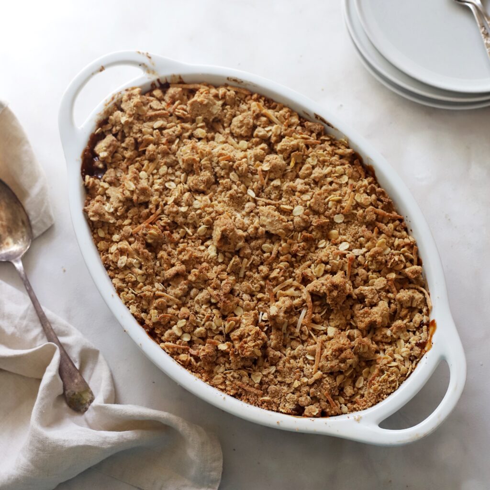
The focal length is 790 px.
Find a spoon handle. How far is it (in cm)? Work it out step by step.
Pixel: (66, 367)
Opposite edges: (16, 260), (85, 411)
Span in the image = sqrt((85 - 16)**2 + (411 - 260)**2) = 166 px
Real span ~ 12.1 cm
Depth = focal length * real span / span in the image = 790 * 12.1 / 166 = 57.6 cm
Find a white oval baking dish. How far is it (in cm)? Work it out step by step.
Pixel: (385, 178)
Opposite edges: (79, 75), (444, 419)
Span in the image = sqrt((444 - 79)**2 + (419 - 75)**2) = 502 px
Real span ~ 33.8 cm
Depth = focal length * real span / span in the image = 790 * 33.8 / 502 = 53.2 cm
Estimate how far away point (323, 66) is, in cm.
63.0
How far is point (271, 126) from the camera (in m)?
0.555
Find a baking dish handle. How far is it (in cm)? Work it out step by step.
Pixel: (97, 67)
Opposite edges: (58, 117), (148, 54)
Span in the image = sqrt((148 - 58)**2 + (117 - 54)**2) = 110 px
Real span ~ 7.7 cm
Depth = focal length * real span / span in the image = 790 * 7.7 / 110 = 55.3 cm
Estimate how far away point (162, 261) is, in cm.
53.7
